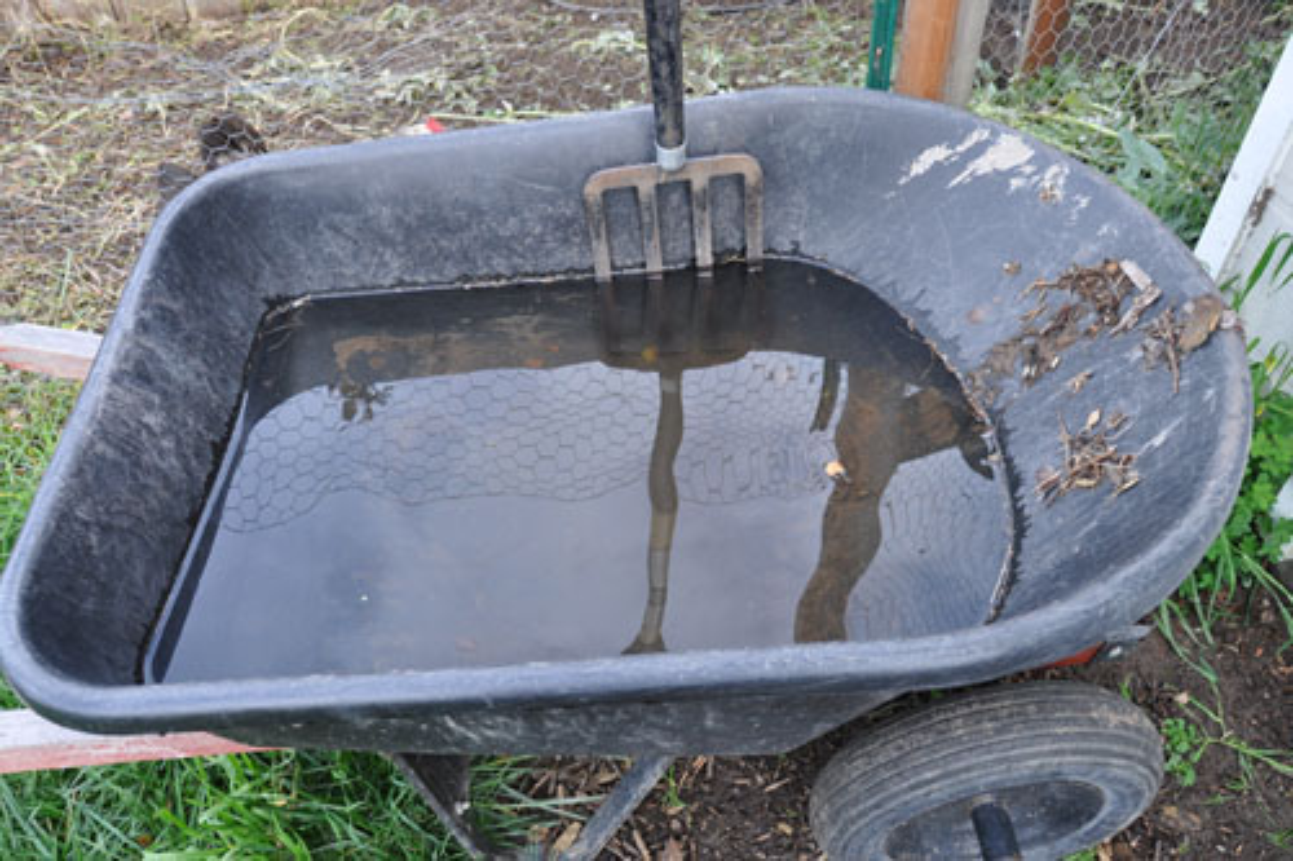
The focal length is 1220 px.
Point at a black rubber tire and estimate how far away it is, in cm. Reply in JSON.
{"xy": [999, 758], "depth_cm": 117.4}
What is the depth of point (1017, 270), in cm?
144.2
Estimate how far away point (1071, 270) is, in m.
1.370
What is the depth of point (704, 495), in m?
1.455
